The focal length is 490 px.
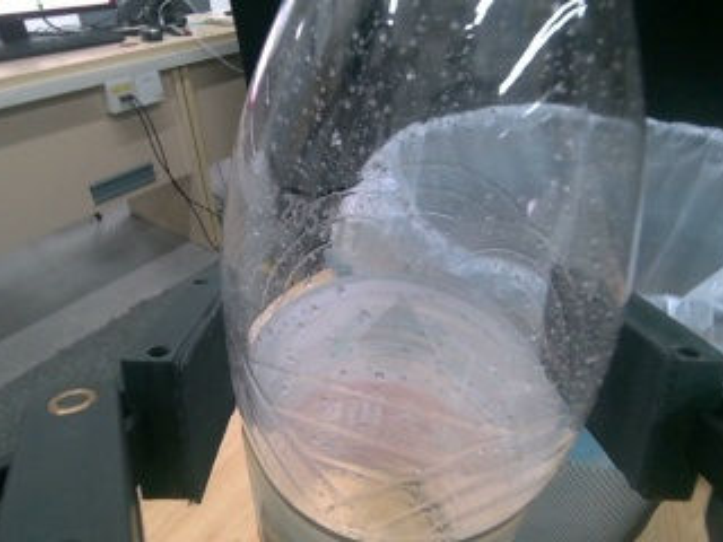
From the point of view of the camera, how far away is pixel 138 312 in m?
1.559

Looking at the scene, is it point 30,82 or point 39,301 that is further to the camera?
point 39,301

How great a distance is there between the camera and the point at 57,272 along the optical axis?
1750 millimetres

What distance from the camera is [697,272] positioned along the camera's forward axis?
13.45 inches

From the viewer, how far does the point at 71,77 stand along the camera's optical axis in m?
1.244

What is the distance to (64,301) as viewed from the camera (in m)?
1.609

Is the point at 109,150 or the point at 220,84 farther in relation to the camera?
the point at 220,84

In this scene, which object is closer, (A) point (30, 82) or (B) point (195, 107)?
(A) point (30, 82)

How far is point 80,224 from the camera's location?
204.5 cm

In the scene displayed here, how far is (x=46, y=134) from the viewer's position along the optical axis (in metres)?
1.251

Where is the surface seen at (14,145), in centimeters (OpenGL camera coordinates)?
(-87.9, 31.8, -120.2)

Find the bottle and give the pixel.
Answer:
(430,283)

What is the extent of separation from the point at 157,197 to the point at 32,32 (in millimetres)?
656

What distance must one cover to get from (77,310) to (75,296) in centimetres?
8.5

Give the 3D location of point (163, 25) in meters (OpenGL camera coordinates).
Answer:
(-0.664, 0.823, -1.614)

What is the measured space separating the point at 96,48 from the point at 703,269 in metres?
1.636

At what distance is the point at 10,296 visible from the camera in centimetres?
163.2

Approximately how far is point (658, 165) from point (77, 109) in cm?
140.9
